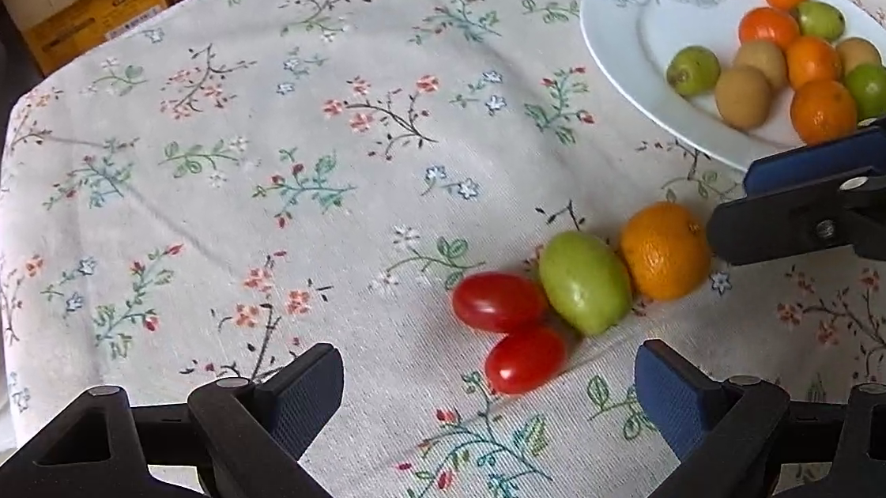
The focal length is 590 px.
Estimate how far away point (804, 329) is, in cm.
19.6
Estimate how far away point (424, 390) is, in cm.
18.5
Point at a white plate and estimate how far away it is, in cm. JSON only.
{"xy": [650, 5], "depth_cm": 30.8}
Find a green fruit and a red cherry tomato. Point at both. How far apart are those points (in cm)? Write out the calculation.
Green fruit: at (585, 279), depth ≈ 18.7 cm
Red cherry tomato: at (492, 300), depth ≈ 18.9 cm
Gap across the image ≈ 3.0 cm
Depth gap = 18.9 - 18.7 = 0.2 cm
Straight-line distance = √(gap across the image² + depth gap²) = √(3.0² + 0.2²) = 3.0 cm
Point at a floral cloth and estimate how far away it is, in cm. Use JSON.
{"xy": [382, 115], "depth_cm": 26.1}
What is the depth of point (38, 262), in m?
0.206
